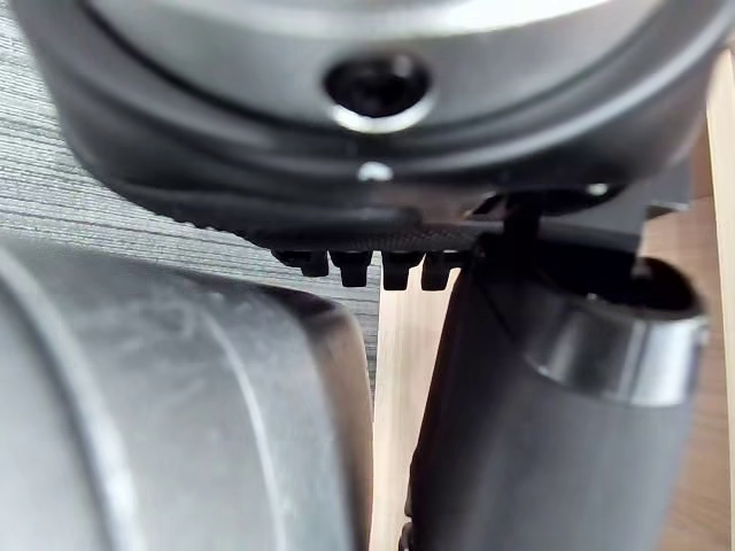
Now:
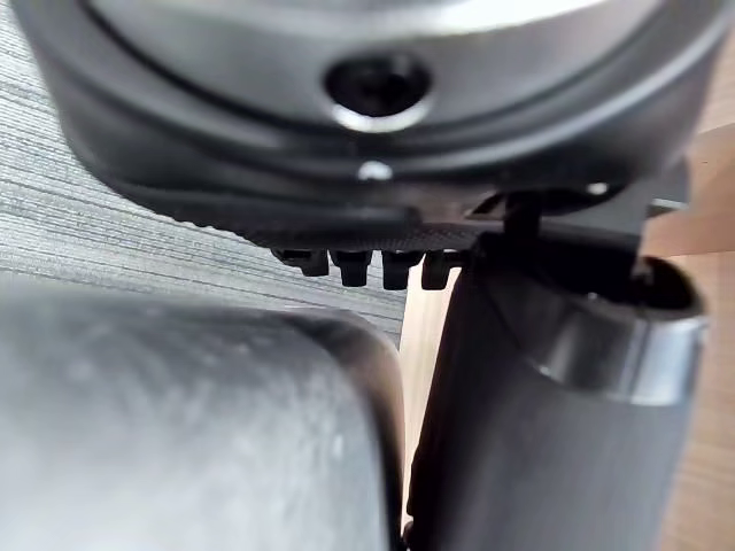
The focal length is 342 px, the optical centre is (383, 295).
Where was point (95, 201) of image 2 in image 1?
[52, 214]
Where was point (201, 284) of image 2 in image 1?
hidden
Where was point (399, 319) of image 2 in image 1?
[375, 301]
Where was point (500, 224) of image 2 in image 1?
on the gripper
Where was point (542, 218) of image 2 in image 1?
on the gripper
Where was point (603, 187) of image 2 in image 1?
on the gripper
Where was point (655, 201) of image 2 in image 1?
on the gripper
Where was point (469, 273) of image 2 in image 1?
on the gripper
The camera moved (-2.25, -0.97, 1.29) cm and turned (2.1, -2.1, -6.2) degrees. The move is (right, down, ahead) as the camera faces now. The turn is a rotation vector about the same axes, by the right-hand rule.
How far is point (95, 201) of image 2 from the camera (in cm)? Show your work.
Same point in image 1: (52, 214)
Lens distortion: small
Without the rotation = (52, 214) rotated by (-2.1, 2.1, 6.2) degrees = (88, 197)
Parallax in x = 88 − 95 = -7 px, too small to triangulate
Estimated depth ≈ 38.1 cm
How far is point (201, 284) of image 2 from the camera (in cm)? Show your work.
Same point in image 1: hidden, so can't triangulate
Estimated depth ≈ 44.2 cm
